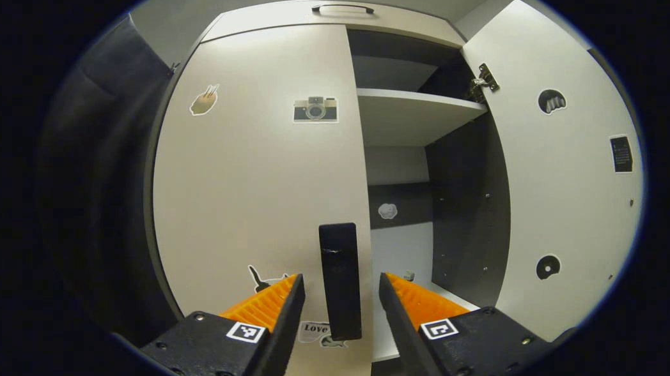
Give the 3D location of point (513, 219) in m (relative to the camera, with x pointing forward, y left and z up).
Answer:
(0.217, -0.267, -0.056)

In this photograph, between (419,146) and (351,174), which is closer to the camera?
(351,174)

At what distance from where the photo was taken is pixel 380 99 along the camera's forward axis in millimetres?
245

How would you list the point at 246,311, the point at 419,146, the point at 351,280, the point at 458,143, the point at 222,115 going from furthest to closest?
the point at 419,146, the point at 458,143, the point at 222,115, the point at 351,280, the point at 246,311

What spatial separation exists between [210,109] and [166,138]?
69mm

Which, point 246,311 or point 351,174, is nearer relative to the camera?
point 246,311

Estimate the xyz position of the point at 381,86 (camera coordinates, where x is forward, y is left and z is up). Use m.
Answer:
(0.455, -0.119, 0.296)

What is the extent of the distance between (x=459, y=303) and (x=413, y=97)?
480mm

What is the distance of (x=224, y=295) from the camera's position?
0.17 metres

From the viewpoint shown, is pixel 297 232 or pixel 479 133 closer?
pixel 297 232

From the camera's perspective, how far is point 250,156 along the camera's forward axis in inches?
7.18

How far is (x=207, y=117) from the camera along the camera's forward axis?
0.600ft

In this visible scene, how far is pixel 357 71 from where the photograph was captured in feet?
1.25

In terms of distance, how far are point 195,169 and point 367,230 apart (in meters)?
0.19

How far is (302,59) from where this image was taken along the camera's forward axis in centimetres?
20.2

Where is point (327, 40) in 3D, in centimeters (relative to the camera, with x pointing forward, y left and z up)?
(21.0, 1.2, 22.8)

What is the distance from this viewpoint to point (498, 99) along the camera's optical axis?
0.679ft

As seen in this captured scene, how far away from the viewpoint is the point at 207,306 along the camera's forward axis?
0.16 m

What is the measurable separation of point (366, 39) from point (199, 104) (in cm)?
29.0

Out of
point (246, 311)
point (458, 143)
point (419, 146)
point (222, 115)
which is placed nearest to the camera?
point (246, 311)

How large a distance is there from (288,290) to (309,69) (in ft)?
0.82

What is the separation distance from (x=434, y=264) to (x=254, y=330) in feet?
1.81

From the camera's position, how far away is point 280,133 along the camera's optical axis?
0.19 meters
